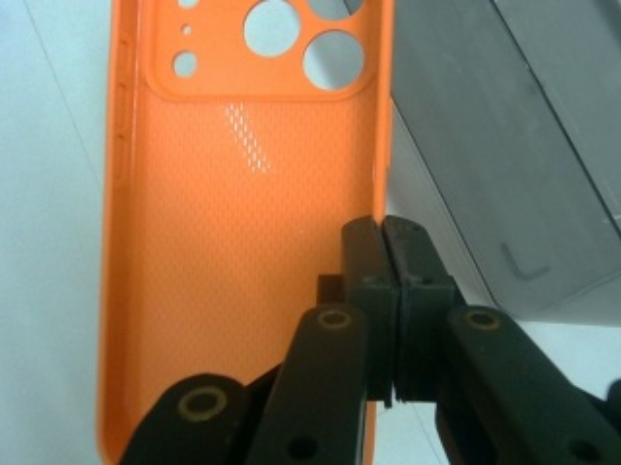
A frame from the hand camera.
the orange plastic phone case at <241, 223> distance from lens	103 mm
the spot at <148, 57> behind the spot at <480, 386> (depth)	50 mm
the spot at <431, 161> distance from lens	219 mm
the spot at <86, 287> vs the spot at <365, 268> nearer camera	the spot at <365, 268>
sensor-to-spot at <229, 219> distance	104 mm
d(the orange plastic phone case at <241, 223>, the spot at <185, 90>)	36 mm
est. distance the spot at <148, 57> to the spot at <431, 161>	154 mm
